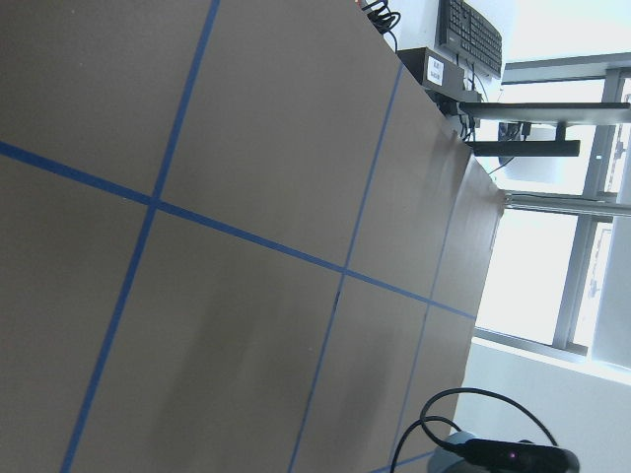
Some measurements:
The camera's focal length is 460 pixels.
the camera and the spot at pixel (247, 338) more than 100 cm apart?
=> no
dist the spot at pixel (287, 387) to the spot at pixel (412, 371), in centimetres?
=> about 38.2 cm
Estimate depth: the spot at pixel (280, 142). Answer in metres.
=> about 0.637 m
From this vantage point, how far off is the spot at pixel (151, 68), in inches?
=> about 19.2 in
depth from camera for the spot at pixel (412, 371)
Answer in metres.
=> about 0.995 m
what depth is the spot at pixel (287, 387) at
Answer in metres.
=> about 0.717 m
